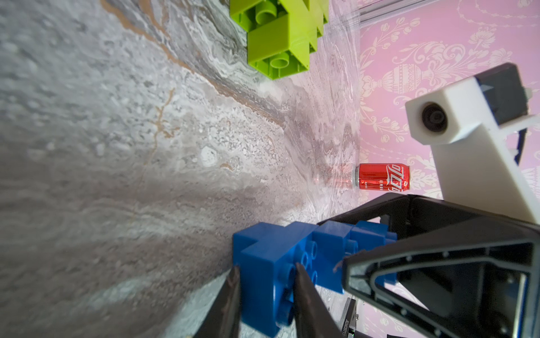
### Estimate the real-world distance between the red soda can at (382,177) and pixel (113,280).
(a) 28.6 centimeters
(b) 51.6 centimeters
(b) 51.6 centimeters

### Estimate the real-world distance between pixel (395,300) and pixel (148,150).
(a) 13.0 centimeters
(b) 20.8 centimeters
(a) 13.0 centimeters

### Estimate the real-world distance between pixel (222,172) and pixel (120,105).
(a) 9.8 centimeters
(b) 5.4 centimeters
(b) 5.4 centimeters

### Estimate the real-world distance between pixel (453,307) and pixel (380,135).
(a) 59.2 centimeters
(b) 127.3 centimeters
(a) 59.2 centimeters

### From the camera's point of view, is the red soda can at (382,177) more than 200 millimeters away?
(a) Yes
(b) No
(a) Yes

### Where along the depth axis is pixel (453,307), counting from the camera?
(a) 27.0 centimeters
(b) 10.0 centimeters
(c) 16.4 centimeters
(b) 10.0 centimeters

